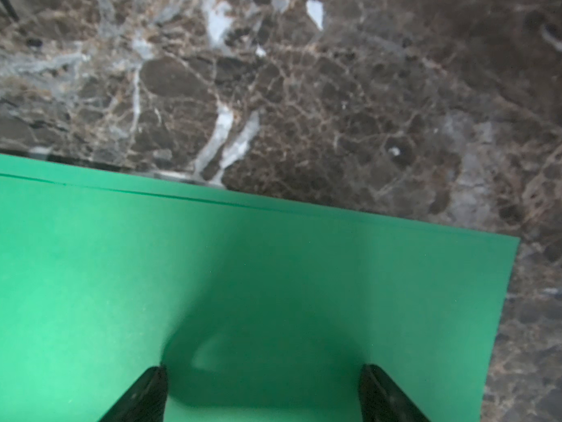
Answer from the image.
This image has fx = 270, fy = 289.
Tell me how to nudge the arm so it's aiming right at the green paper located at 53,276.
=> 71 millimeters left; 30 millimeters up
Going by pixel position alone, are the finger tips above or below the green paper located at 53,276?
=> Below
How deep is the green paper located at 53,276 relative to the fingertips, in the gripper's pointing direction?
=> Approx. 13 millimeters
